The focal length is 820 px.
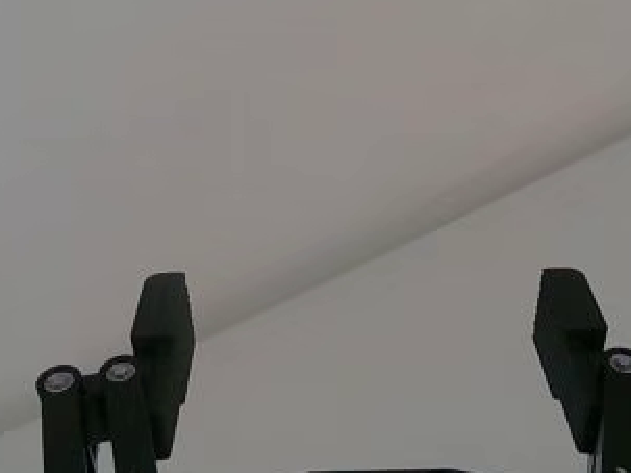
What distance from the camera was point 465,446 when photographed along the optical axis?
264mm

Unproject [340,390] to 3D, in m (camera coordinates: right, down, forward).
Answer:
(0.009, 0.055, 0.296)

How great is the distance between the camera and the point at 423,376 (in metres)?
0.295

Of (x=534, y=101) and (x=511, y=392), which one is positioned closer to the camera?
(x=511, y=392)

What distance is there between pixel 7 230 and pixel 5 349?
0.174 feet

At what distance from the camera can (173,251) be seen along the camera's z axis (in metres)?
0.347

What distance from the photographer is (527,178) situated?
1.395ft

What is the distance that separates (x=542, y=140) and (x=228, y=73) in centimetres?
18.1

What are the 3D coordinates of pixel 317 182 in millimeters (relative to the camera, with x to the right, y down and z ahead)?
(1, -24, 365)

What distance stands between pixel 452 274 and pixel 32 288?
0.171 m

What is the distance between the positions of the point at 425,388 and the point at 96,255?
0.140 m

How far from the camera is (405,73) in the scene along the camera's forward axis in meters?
0.361

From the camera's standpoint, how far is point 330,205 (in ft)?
1.222

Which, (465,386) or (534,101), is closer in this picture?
(465,386)

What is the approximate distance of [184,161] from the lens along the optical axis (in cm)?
33.0

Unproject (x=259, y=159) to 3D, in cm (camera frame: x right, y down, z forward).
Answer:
(-2.3, -3.3, 34.6)

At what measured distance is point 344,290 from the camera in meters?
0.354

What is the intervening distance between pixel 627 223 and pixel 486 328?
0.309ft

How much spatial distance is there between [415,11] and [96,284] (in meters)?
0.176

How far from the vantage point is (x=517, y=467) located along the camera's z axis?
0.254 m
